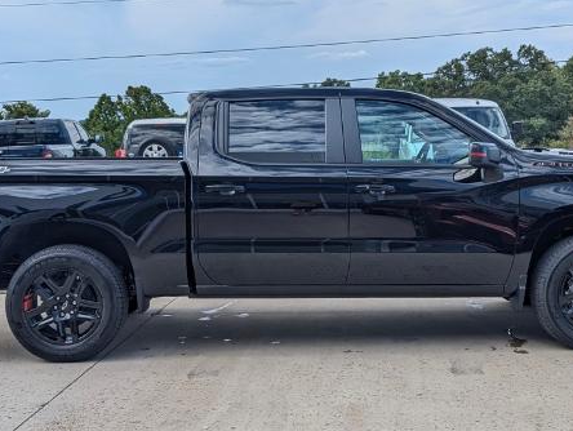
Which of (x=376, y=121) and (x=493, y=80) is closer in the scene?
(x=376, y=121)

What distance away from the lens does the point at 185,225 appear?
5.66m

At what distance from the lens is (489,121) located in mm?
13137

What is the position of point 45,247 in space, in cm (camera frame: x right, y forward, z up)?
(-179, 598, -23)

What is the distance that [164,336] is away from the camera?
657 centimetres

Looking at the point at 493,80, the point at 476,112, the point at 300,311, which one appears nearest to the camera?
the point at 300,311

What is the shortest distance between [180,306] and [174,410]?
9.81ft

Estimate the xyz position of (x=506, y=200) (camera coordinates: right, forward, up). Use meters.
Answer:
(1.56, 5.62, 0.11)

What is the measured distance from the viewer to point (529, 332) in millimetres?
6383

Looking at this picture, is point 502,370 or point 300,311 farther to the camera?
point 300,311

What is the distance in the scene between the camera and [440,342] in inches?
241

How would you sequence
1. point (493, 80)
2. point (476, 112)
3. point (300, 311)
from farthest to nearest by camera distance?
point (493, 80)
point (476, 112)
point (300, 311)

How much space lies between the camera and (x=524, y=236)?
5644mm

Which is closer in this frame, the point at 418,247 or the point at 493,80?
the point at 418,247

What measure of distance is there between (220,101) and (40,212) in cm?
151

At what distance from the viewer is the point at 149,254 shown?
572cm

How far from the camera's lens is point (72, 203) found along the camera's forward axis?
5671 millimetres

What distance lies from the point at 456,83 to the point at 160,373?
38.9m

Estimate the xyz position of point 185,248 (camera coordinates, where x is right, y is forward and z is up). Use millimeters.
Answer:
(-719, 5691, -232)

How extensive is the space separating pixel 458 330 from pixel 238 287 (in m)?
1.91

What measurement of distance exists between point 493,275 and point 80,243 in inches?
119

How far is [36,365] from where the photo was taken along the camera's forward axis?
229 inches

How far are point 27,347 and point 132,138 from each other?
9116 mm
